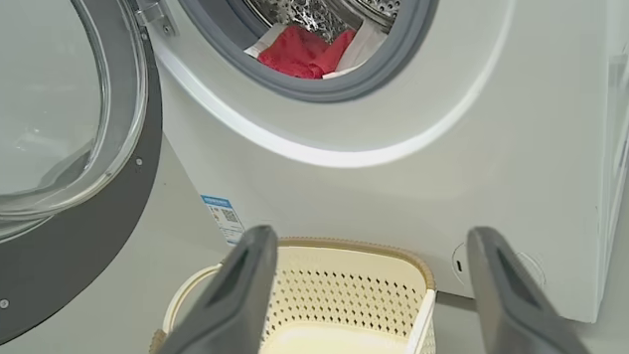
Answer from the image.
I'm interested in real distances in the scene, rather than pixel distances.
Give me the direct distance from pixel <409, 267> to pixel <316, 65>. Tell me briefly.
242 mm or so.
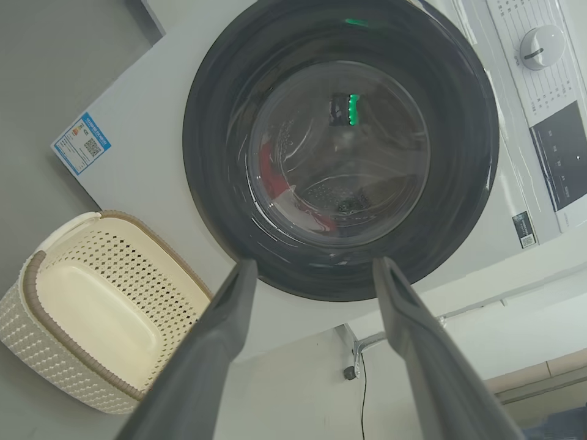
Give me the direct distance from pixel <261, 233> to the door at <468, 183>. Tell me briefly.
316 mm or so.
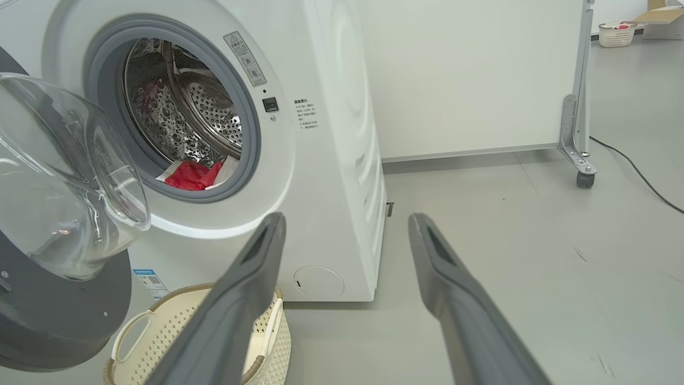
Give me the direct distance from the white washing machine at <335, 156> to the wheeled metal frame leg at <578, 156>. Tell me briefly.
826 mm or so.
